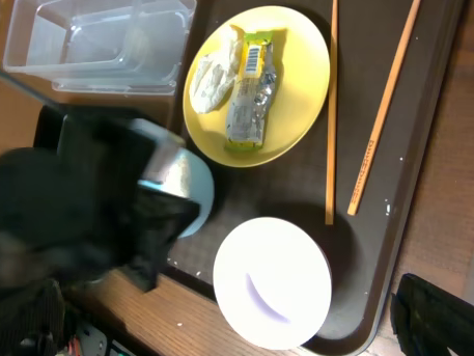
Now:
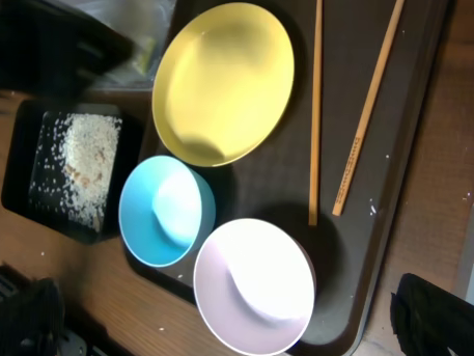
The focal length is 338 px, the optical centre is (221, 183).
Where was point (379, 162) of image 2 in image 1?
[393, 165]
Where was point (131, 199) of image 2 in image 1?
hidden
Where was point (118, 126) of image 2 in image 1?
hidden
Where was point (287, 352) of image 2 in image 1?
[303, 346]
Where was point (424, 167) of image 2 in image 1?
[437, 169]
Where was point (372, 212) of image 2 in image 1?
[387, 212]
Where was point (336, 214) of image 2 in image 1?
[351, 213]
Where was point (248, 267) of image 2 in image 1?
[265, 264]
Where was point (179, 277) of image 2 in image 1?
[198, 274]
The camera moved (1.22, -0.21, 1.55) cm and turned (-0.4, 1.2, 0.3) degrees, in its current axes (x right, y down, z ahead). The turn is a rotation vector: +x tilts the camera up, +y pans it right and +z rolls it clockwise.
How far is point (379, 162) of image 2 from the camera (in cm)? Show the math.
Same point in image 1: (393, 165)
Lens distortion: small
Without the rotation = (393, 165) rotated by (0.4, -1.2, -0.3) degrees = (384, 162)
Disparity in x = 384 - 379 = 5 px, too small to triangulate
Depth by eye ~ 29.2 cm
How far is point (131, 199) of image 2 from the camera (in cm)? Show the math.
Same point in image 1: hidden, so can't triangulate
Depth by eye ~ 40.5 cm
